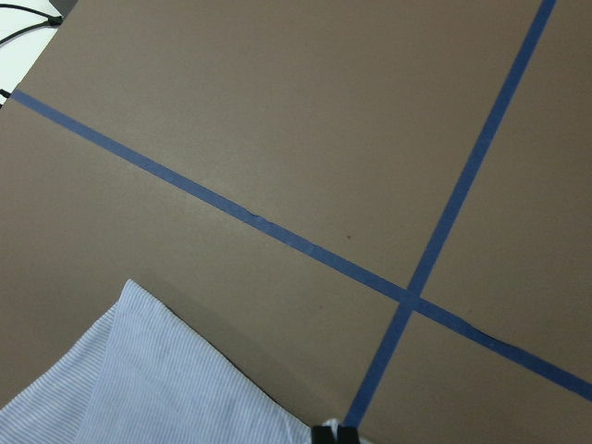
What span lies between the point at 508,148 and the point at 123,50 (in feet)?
1.13

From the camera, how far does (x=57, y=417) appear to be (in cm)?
30.9

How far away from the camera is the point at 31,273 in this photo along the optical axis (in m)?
0.35

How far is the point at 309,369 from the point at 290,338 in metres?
0.03

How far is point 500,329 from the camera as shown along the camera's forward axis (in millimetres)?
281

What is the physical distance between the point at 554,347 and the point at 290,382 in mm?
173

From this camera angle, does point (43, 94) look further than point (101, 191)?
Yes

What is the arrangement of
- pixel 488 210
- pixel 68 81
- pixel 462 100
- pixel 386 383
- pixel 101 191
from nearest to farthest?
pixel 386 383
pixel 488 210
pixel 462 100
pixel 101 191
pixel 68 81

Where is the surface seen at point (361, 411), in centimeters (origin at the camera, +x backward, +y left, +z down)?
(-28.1, -4.2, 12.5)

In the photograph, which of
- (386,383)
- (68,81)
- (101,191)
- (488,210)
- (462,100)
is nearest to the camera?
(386,383)

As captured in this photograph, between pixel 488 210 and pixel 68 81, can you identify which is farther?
pixel 68 81

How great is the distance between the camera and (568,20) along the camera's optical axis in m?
0.34

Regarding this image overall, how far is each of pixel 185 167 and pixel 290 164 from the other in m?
0.09

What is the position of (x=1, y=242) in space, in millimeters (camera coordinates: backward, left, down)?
(-361, 250, 19)

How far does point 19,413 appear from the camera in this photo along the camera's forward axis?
1.032ft

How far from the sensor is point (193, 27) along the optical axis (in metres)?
0.39

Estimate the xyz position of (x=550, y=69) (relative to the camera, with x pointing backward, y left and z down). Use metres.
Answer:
(-0.327, -0.194, -0.116)

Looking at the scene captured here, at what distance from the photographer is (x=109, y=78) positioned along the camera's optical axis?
15.46 inches

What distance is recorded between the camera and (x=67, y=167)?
0.37 metres

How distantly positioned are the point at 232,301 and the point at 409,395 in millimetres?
137

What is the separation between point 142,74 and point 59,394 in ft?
0.90

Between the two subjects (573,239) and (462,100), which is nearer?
(573,239)

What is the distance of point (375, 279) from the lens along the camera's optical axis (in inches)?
11.94
